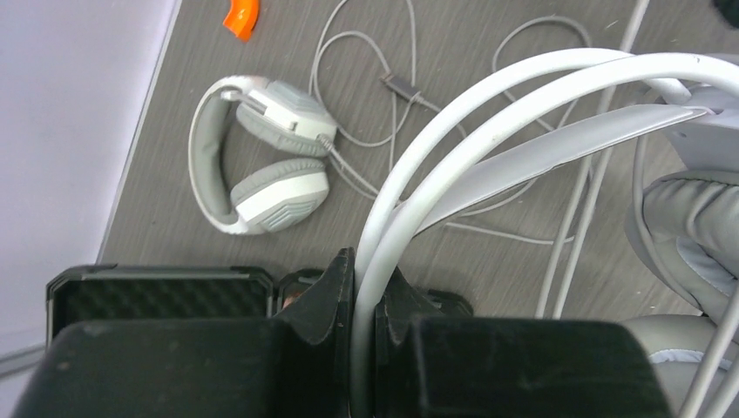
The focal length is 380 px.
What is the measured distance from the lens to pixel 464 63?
391 millimetres

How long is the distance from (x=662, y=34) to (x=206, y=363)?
17.22 inches

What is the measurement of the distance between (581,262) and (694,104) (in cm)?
26.9

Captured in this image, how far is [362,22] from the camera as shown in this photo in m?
0.431

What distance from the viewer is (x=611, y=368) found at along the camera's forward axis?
31 mm

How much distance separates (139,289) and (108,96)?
1.027ft

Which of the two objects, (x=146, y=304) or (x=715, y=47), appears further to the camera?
(x=146, y=304)

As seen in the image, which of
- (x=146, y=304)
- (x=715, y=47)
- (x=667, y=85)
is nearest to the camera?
(x=667, y=85)

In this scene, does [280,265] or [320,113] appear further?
[280,265]

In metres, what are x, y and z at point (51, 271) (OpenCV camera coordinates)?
(-0.492, 0.093, 0.576)

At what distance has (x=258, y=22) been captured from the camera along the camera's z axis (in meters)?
0.483

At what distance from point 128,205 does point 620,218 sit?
65.1 cm

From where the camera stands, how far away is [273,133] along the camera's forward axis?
1.211 ft

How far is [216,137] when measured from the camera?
0.481 metres

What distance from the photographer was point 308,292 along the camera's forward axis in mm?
98

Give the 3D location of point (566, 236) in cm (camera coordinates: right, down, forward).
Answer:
(19.0, 2.4, 35.9)

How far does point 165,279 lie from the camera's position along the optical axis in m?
0.397
